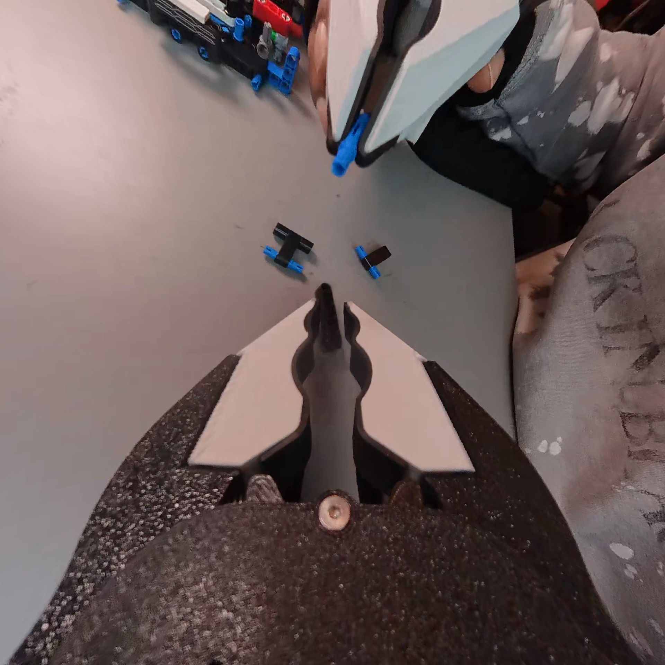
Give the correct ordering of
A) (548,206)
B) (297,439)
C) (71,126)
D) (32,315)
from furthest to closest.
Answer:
(548,206)
(71,126)
(32,315)
(297,439)

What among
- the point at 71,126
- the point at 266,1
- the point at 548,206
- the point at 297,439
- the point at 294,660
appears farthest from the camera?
the point at 548,206

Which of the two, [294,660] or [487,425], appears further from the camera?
[487,425]

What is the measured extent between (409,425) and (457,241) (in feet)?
0.680

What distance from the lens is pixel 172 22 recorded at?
0.526 feet

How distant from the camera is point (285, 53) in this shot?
20.0 centimetres

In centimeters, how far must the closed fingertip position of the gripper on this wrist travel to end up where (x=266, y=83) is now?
16.7

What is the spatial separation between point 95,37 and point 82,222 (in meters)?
0.112

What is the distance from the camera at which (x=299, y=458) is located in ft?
0.240

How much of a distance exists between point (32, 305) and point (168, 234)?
2.42 inches

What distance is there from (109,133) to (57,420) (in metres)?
0.140

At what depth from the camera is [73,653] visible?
3.7cm

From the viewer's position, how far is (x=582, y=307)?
7.98 inches

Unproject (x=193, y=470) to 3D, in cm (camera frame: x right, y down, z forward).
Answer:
(-3.1, 3.1, 6.3)

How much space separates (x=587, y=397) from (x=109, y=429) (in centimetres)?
27.3

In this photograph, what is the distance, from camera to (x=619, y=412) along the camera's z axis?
0.580 feet

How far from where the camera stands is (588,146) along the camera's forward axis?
257mm

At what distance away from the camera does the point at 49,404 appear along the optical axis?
0.356 ft

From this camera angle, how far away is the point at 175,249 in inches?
5.57

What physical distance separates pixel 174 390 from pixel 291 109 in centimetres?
19.9

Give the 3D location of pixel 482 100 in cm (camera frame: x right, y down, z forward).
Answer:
(12.2, -18.9, 22.7)

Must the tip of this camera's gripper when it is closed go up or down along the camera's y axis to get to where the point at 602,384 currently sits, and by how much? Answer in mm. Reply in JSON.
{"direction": "down", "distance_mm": 49}

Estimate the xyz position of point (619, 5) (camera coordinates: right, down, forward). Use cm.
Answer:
(201.0, -228.8, 195.2)

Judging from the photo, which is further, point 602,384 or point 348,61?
point 602,384

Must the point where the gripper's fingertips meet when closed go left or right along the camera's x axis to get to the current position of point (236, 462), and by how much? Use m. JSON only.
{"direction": "left", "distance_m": 0.022}

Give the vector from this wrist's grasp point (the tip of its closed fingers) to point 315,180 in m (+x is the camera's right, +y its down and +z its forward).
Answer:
(-0.012, -0.088, 0.036)

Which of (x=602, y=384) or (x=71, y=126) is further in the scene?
(x=602, y=384)
